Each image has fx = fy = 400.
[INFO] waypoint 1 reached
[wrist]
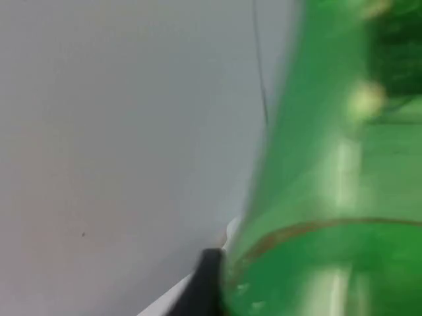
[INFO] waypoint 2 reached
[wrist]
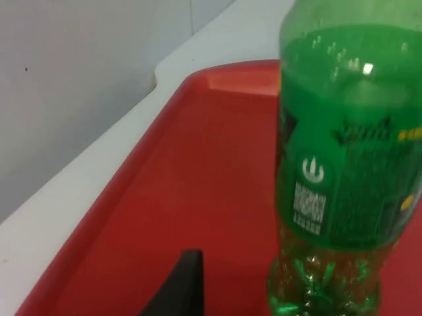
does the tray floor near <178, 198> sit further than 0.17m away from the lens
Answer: Yes.
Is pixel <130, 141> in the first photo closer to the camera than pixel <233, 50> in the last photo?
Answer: Yes.
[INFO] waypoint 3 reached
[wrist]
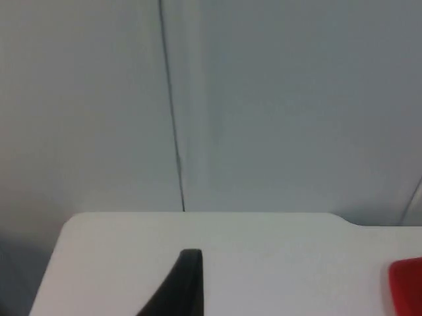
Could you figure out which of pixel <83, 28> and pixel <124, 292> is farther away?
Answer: Pixel <124, 292>.
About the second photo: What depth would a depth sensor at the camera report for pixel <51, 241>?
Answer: 0.273m.
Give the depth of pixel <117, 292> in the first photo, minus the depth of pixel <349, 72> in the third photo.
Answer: -0.154m.
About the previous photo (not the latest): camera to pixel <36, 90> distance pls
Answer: 0.324m.
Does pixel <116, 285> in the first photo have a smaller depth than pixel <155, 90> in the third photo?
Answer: Yes.
